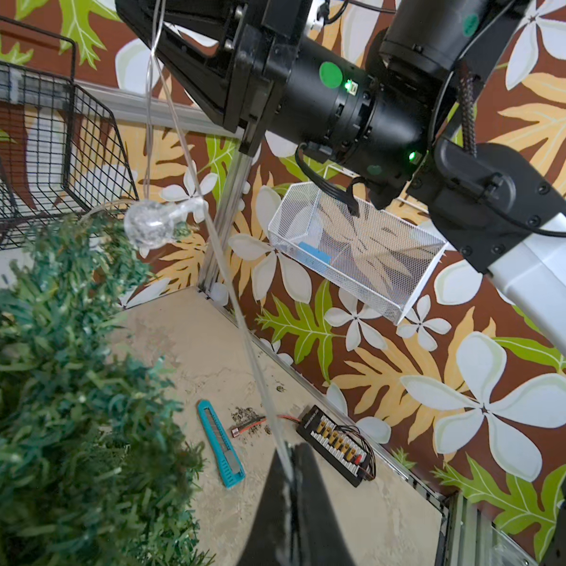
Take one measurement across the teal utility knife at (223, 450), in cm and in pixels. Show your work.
Real size ≈ 13.9 cm
Edges: (206, 400), (236, 484)
Size in the image = √((236 - 206)² + (484 - 400)²) = 89 px
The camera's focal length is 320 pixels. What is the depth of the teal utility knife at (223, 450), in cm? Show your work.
Depth = focal length · real size / size in the image = 320 · 13.9 / 89 = 50.0 cm
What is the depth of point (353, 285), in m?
0.505
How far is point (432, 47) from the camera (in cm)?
18.0
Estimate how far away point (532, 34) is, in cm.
42.7
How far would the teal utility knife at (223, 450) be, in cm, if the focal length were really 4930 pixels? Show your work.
Depth = focal length · real size / size in the image = 4930 · 13.9 / 89 = 770.0 cm
